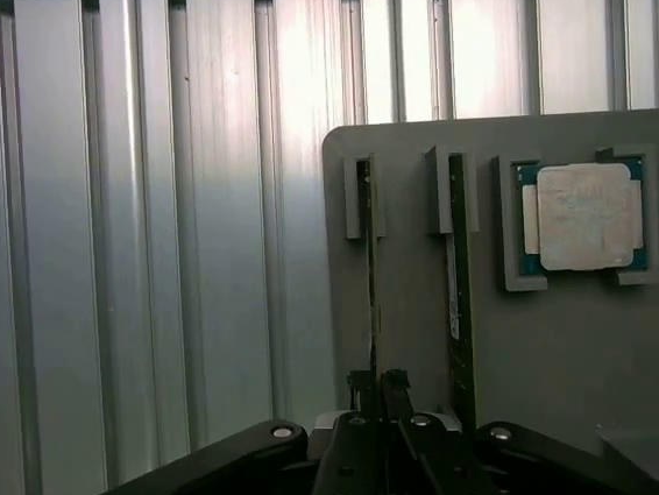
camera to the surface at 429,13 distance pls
206 millimetres or so.

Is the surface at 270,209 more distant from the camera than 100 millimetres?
Yes.

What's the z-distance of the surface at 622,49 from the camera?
It's 203 millimetres away.

